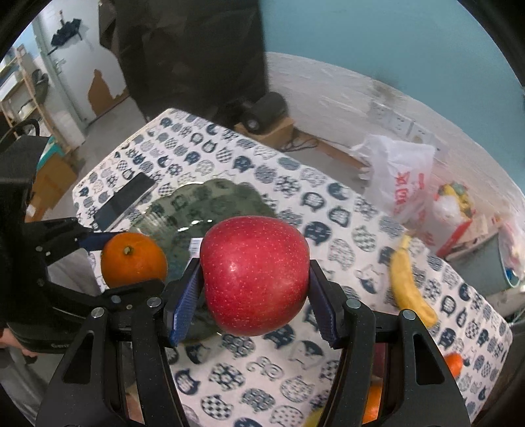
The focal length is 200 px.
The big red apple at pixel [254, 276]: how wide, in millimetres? About 55 millimetres.
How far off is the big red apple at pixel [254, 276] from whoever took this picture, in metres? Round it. Estimated at 0.09 metres.
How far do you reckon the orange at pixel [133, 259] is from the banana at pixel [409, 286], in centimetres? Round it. Just about 31 centimetres.
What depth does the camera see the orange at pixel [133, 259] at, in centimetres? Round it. Estimated at 14 centimetres.
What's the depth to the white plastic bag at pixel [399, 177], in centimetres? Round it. Roughly 51 centimetres.
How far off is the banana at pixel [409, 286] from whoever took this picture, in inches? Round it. Looks like 8 inches.
